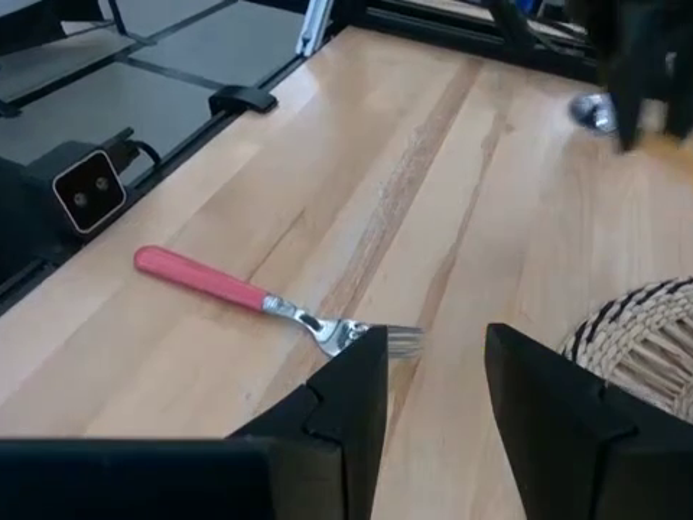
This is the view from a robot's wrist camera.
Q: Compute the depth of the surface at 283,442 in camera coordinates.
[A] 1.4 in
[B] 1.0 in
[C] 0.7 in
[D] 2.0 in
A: [A]
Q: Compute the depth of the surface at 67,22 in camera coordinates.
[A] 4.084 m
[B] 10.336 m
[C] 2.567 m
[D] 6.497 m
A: [C]
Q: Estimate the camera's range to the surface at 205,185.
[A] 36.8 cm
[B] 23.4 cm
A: [A]
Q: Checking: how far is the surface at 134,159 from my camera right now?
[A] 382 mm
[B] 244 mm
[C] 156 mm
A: [A]
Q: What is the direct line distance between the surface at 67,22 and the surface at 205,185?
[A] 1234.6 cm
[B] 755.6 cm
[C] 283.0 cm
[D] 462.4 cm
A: [C]
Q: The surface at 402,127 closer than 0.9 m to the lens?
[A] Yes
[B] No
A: [A]
